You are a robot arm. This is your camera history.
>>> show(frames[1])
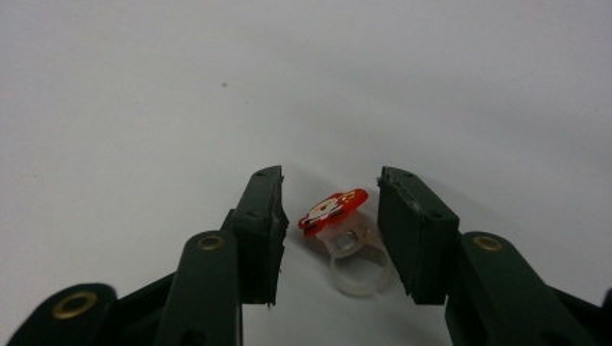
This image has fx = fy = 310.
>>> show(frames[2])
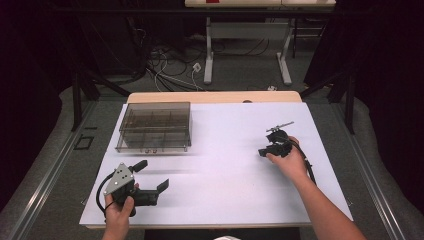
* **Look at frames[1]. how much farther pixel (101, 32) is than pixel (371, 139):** 2.9 centimeters
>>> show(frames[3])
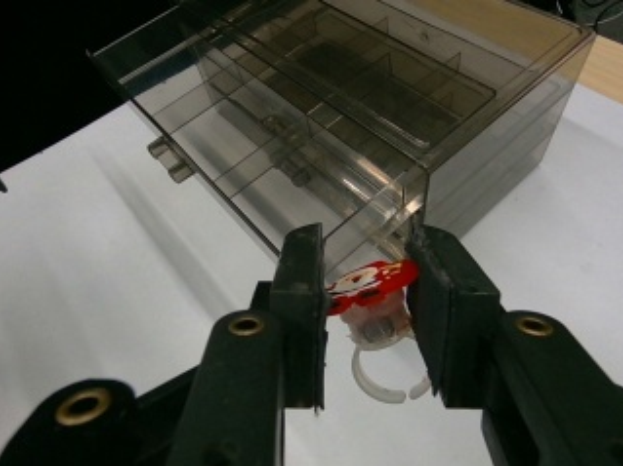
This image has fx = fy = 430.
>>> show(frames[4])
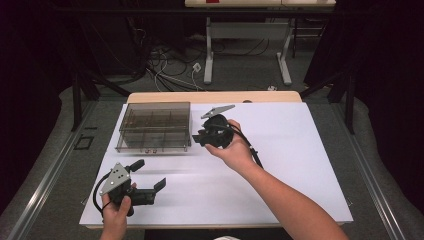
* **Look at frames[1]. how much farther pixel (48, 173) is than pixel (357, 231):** 3.4 centimeters
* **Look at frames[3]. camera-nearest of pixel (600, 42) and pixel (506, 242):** pixel (506, 242)
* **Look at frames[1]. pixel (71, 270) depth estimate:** 11.9 centimeters
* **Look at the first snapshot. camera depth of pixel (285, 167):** 12.0 centimeters
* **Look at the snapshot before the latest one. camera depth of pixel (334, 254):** 18.5 centimeters
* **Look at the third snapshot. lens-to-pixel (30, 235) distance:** 33.5 centimeters
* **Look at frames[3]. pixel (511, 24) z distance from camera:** 23.9 centimeters
